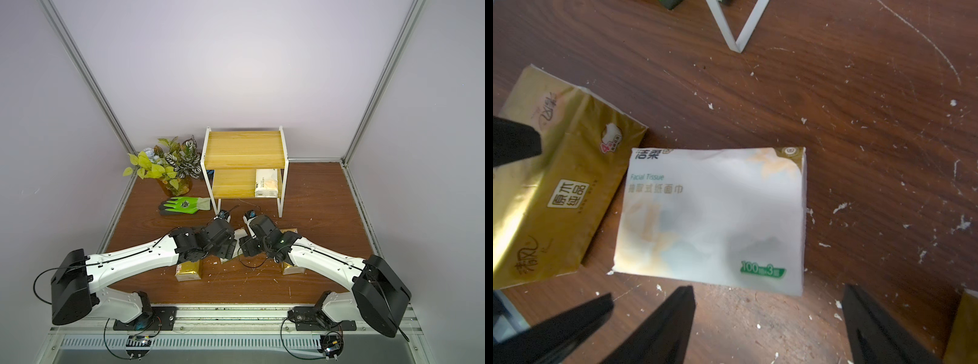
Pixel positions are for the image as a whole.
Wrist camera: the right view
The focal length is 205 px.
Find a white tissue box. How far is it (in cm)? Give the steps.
Pixel: (711, 219)
Opposite edges: (622, 208), (805, 222)
Apparent size = √((805 − 622)² + (222 − 208)²) = 184 px
Actual size ≈ 13.1 cm
Depth = focal length × actual size / apparent size = 205 × 13.1 / 184 = 14.6 cm
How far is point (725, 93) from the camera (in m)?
0.225
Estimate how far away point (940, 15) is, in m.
0.189
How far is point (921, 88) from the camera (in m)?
0.181
